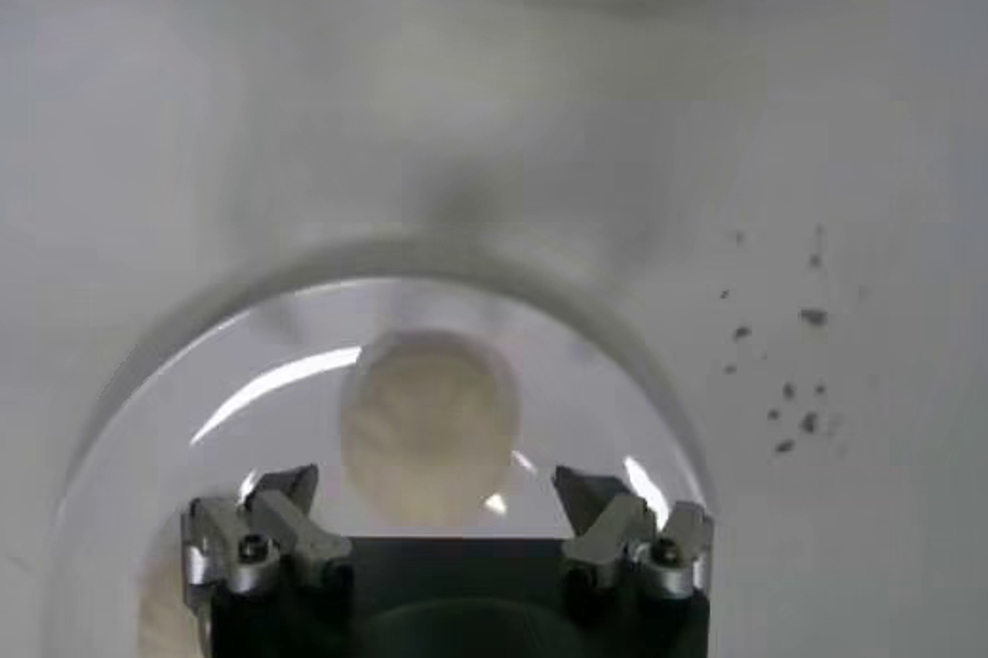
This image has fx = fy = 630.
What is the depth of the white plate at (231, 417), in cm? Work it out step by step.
Real size: about 26.8 cm
Opposite edges: (57, 531), (615, 364)
Size in the image = sqrt((615 - 57)^2 + (531 - 364)^2) = 582 px
Depth = focal length * real size / size in the image = 630 * 26.8 / 582 = 29.0 cm
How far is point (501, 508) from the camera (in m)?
0.312
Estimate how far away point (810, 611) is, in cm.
32.7
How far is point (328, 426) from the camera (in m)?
0.306
